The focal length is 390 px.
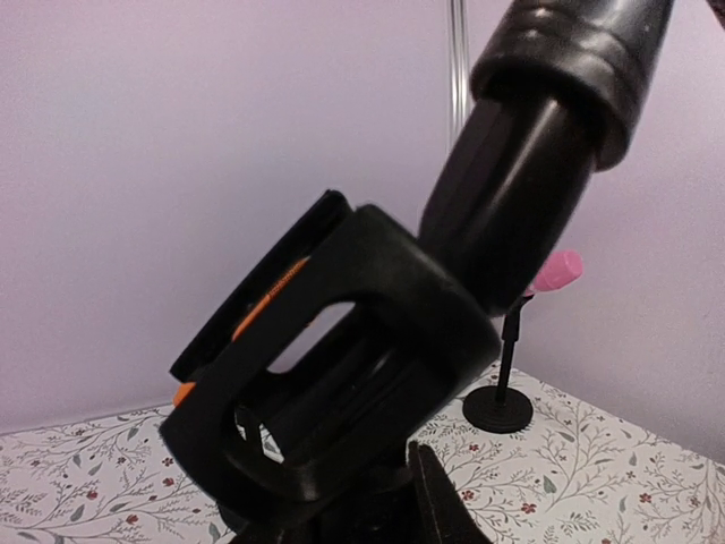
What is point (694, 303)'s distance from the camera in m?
0.422

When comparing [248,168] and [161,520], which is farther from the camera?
[248,168]

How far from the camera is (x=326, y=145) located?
63.8 cm

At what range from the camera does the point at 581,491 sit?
36.7cm

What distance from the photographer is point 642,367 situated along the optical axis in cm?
50.1

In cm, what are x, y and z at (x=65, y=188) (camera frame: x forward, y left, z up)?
(43.1, 41.6, 11.0)

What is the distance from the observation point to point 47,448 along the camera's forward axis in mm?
398

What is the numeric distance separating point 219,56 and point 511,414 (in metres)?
0.704

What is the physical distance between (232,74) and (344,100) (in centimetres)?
20.3

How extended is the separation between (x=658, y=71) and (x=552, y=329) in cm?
48.7

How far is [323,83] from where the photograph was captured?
60.9 centimetres

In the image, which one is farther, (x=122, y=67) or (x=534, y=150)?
(x=122, y=67)

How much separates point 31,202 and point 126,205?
5.93 inches

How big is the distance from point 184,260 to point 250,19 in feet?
1.306

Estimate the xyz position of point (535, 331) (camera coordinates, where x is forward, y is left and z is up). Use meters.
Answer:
(0.689, -0.341, -0.126)

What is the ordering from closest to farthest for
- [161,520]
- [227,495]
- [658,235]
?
[227,495] → [161,520] → [658,235]

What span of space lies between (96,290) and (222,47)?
416 mm

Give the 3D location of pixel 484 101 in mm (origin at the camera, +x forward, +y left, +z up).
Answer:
(63, -23, 30)

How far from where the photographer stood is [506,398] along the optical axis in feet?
1.839

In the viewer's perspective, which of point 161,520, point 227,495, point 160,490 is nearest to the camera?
point 227,495

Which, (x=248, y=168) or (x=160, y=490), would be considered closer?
(x=160, y=490)

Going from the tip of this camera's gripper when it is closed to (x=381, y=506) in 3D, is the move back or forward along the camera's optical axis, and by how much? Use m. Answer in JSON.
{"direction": "back", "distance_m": 0.027}

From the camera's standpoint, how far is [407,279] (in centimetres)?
4.7

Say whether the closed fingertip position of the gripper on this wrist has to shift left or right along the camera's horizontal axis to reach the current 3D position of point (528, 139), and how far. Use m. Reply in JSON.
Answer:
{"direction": "right", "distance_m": 0.027}

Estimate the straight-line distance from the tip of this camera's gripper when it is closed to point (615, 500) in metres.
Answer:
0.460

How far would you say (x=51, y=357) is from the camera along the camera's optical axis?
1.492ft

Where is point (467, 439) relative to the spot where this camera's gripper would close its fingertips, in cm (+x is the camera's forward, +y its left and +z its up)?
(39.9, -15.2, -19.1)
